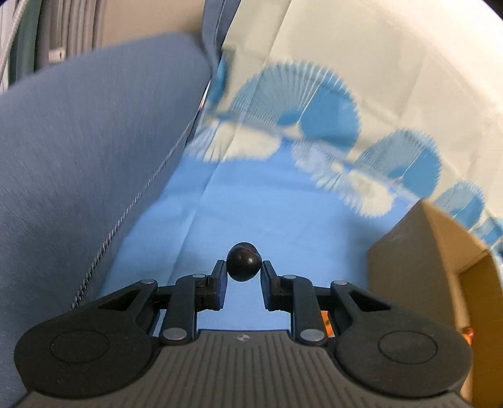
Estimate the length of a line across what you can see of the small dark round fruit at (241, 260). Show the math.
Real span ~ 2.4 cm
Endpoints: (234, 245), (251, 278)
Span in pixels = sqrt((251 - 234)**2 + (278 - 245)**2) = 37 px
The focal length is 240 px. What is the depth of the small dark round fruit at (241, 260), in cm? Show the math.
Distance from the camera = focal length * real span / span in pixels = 240 * 2.4 / 37 = 15.6 cm
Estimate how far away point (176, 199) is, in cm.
30.8
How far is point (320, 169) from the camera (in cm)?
45.4
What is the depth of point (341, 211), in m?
0.386
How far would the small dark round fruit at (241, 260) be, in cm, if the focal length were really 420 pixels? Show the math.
Distance from the camera = focal length * real span / span in pixels = 420 * 2.4 / 37 = 27.2 cm
